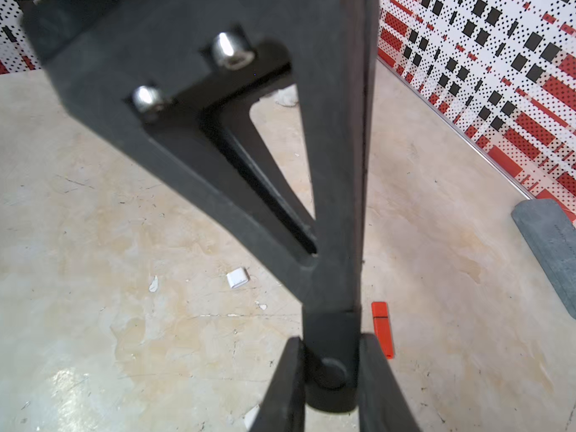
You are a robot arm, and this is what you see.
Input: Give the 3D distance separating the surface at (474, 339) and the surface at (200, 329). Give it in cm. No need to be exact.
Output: Approximately 31 cm.
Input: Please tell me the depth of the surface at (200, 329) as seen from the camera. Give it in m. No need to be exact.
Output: Approximately 0.31 m.
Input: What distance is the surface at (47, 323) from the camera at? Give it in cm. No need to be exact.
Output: 31 cm, roughly.
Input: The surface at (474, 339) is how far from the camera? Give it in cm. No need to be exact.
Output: It's about 31 cm away.
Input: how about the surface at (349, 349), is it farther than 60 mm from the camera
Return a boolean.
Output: True
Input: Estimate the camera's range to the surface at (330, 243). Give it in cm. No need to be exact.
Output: Depth: 7 cm.
